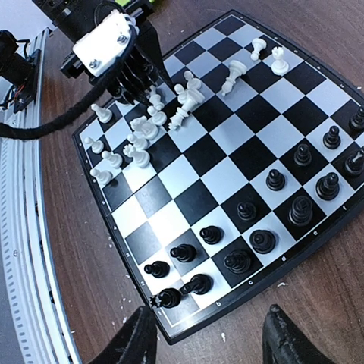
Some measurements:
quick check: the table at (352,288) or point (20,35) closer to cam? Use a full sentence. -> Weighing the table at (352,288) against point (20,35) for camera distance, the nearer is the table at (352,288).
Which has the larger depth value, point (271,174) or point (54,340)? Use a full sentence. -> Of point (271,174) and point (54,340), the more remote from the camera is point (54,340).
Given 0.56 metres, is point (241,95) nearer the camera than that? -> Yes.
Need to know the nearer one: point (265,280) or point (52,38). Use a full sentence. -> Between point (265,280) and point (52,38), the lens is nearest to point (265,280).
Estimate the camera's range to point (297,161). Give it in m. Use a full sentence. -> The camera is separated from point (297,161) by 0.193 metres.
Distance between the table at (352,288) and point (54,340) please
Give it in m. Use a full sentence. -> Measured point to point, the table at (352,288) and point (54,340) are 0.341 metres apart.
